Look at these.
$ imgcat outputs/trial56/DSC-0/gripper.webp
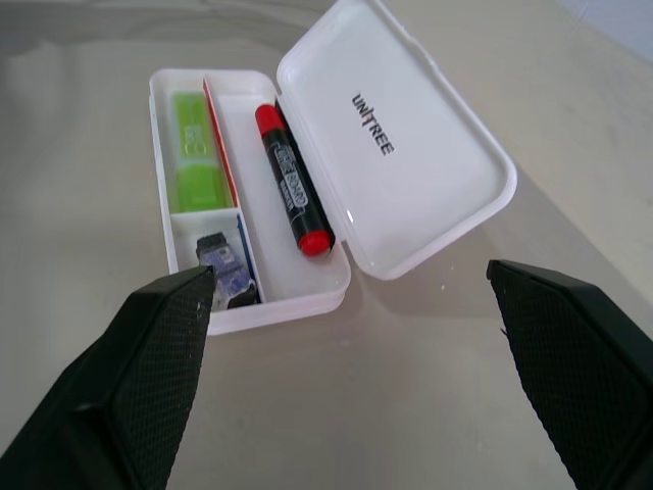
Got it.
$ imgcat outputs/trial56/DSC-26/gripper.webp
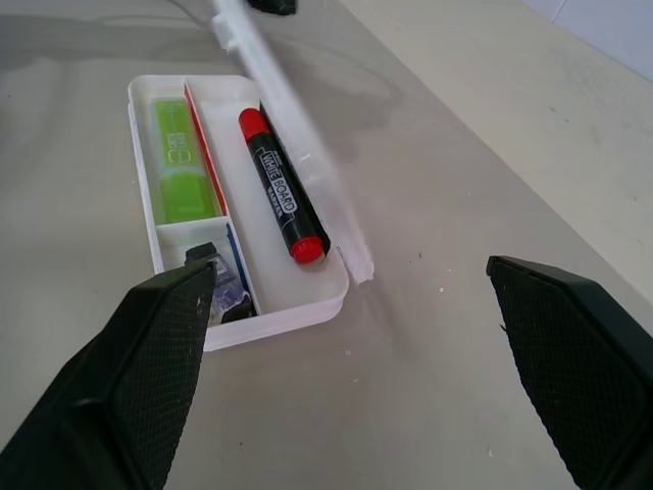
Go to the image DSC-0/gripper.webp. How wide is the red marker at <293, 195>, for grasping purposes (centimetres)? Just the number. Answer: 1.9
